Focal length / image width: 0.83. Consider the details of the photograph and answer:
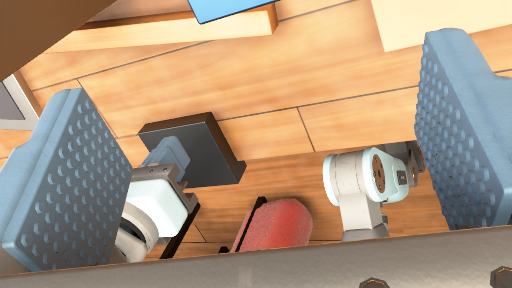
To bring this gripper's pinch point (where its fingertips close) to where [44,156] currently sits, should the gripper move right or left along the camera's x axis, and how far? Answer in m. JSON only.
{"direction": "left", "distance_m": 0.052}

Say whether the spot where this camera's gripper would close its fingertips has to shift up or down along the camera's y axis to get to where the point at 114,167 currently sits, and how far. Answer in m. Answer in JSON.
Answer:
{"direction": "down", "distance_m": 0.018}

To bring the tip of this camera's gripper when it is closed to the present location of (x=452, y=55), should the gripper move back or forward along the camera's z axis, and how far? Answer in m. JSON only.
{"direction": "back", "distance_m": 0.029}

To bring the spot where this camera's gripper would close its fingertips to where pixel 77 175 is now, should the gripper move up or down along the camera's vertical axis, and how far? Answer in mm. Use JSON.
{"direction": "down", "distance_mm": 19}

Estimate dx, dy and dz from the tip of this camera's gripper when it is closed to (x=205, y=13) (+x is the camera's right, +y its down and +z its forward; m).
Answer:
(-0.031, -0.068, 0.126)

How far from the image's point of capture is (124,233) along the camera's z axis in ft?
1.308

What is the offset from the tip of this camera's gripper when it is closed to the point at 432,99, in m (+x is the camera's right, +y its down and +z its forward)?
(0.046, -0.001, -0.019)

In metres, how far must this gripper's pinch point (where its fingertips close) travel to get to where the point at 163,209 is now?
0.292

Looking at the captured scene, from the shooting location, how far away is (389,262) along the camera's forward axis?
0.206ft

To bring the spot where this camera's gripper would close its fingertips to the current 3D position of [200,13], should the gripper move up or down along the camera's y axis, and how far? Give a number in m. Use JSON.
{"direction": "up", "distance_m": 0.068}

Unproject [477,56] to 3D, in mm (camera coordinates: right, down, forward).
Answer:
(52, -20, 100)

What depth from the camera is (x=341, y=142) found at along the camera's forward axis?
591 mm

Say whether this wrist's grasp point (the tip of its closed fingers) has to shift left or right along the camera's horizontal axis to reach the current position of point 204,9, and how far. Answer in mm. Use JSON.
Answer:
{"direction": "left", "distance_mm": 31}

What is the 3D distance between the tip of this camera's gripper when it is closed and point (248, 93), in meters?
0.460

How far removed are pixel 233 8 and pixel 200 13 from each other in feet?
0.072

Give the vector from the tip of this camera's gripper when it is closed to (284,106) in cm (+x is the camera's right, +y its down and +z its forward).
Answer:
(3.8, -4.1, 45.2)

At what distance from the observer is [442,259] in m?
0.062

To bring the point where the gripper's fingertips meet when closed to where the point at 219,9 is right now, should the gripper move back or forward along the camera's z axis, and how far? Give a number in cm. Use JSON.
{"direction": "forward", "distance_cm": 12.1}
